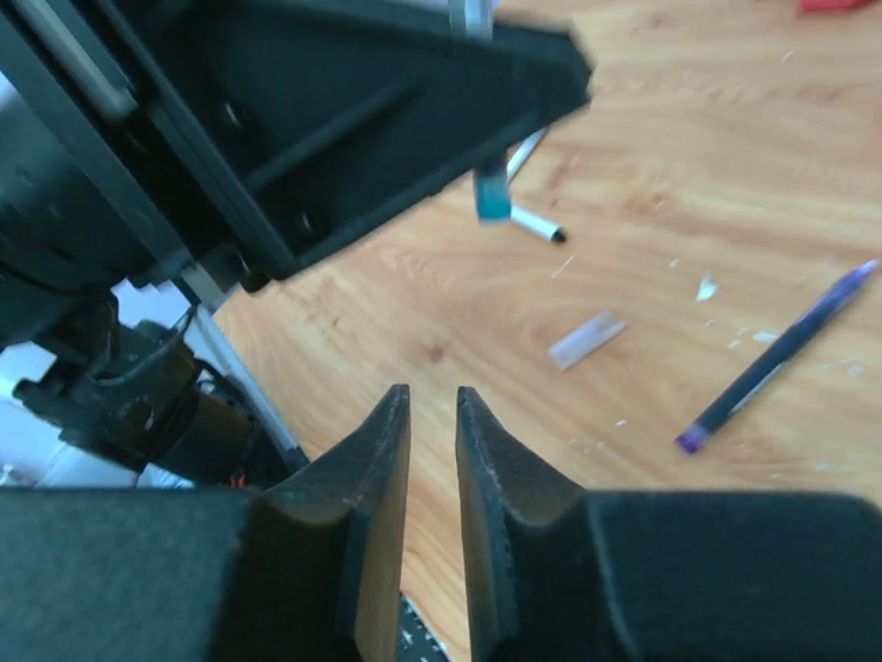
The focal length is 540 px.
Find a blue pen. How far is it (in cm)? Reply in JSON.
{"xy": [764, 368], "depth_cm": 23.9}
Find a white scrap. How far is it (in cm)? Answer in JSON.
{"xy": [601, 327], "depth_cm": 30.8}
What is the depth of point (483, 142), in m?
0.12
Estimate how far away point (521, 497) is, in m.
0.08
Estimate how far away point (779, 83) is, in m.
0.34
